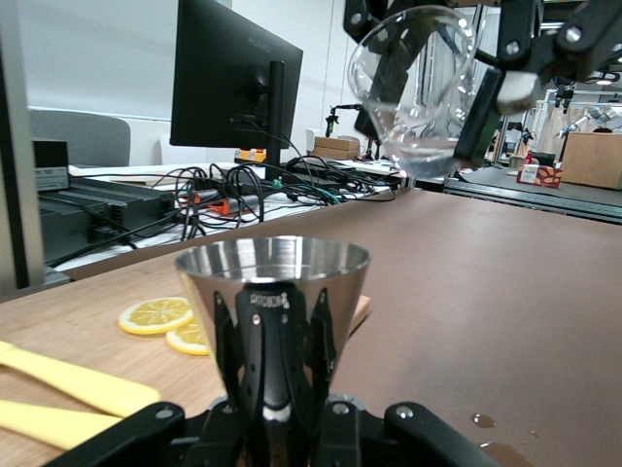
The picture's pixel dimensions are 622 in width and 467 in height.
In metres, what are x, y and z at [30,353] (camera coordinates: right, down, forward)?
(-0.174, 0.071, 0.228)

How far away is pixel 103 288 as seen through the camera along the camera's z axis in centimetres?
33.8

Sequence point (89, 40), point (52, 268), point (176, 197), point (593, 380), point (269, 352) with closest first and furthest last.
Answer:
point (269, 352)
point (593, 380)
point (52, 268)
point (176, 197)
point (89, 40)

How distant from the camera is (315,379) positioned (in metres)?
0.090

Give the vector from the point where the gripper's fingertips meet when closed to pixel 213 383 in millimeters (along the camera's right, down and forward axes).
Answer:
(-52, 28, 67)

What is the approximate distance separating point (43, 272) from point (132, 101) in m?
2.263

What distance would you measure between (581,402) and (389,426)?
0.824 feet

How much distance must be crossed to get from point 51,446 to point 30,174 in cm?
24.2

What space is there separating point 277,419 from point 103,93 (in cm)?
247.5

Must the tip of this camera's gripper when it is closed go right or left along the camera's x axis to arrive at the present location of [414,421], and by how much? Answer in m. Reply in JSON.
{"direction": "right", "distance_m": 0.039}

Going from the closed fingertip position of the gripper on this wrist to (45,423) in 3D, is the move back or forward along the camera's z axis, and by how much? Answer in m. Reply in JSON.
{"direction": "forward", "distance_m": 0.021}

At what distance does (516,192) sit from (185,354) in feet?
5.963

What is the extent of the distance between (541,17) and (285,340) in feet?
0.829

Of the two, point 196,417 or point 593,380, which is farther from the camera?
point 593,380

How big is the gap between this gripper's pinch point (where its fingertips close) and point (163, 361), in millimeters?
122

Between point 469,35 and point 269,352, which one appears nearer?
point 269,352

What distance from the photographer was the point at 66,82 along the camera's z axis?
1.918 m

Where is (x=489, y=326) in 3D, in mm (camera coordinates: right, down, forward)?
(179, 91, 384)

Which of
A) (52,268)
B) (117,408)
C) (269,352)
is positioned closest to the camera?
(269,352)

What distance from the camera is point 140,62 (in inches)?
89.20

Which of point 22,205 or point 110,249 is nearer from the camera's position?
point 22,205

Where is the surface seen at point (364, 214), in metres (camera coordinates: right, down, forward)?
(0.113, -0.052, 0.850)

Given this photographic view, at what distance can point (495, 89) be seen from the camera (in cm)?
22.1

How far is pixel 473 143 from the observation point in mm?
226

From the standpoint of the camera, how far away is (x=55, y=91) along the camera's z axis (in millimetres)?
1885

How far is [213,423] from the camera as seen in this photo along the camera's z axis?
0.348ft

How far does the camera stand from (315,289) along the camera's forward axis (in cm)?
8.3
